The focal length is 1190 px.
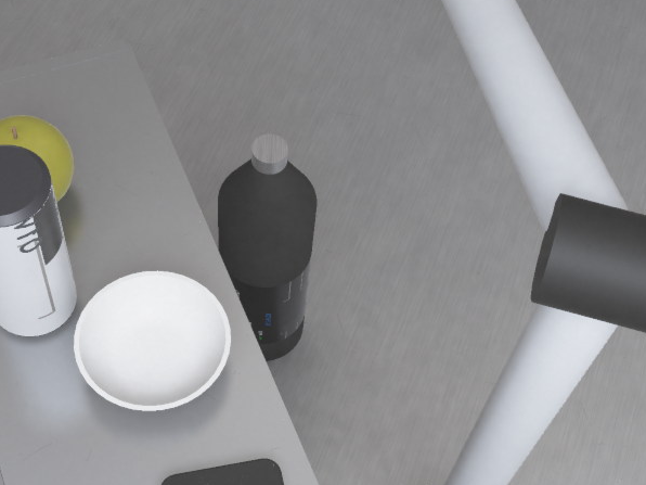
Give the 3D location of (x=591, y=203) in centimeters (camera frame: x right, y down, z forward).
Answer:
(12.2, -1.8, 54.5)

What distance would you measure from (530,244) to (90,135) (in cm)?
64.6

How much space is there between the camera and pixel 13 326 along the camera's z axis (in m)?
0.715

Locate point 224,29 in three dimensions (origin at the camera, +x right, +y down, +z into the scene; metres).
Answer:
(-0.120, -0.261, 1.457)

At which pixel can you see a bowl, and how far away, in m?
(152,341), 0.729 m

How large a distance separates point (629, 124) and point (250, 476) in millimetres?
885

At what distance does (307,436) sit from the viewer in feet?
3.890

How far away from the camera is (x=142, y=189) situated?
0.792 metres

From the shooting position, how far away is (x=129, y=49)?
2.801 ft

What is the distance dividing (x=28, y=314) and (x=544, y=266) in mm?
319

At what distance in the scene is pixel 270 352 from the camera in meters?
1.210

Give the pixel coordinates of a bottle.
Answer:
[269, 242]

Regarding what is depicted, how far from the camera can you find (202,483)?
680 millimetres

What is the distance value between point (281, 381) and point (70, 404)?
52.0cm

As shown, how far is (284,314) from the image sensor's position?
45.22 inches

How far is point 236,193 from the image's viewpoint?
40.14 inches

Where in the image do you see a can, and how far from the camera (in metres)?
(15,238), 0.630 metres
